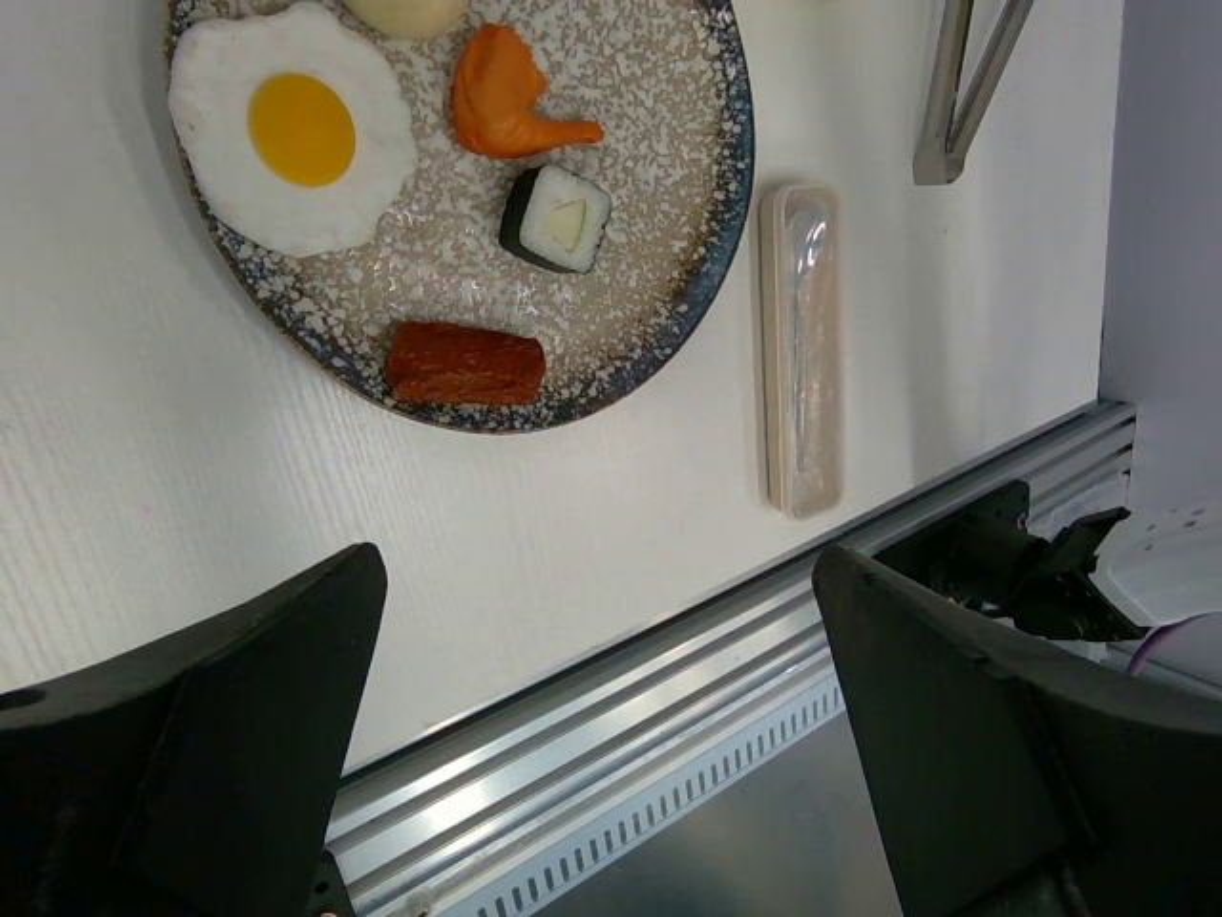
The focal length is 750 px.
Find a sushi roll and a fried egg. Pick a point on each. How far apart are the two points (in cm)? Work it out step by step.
Sushi roll: pixel (556, 218), depth ≈ 33.3 cm
Fried egg: pixel (291, 128), depth ≈ 27.5 cm
Difference in the image plane ≈ 9.6 cm
Depth difference = 33.3 − 27.5 = 5.8 cm
Straight-line distance = √(difference in the image plane² + depth difference²) = √(9.6² + 5.8²) = 11.2 cm
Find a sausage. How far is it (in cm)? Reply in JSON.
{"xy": [464, 362], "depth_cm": 32.6}
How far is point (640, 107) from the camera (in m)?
0.37
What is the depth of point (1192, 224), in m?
0.67
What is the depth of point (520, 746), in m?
0.42
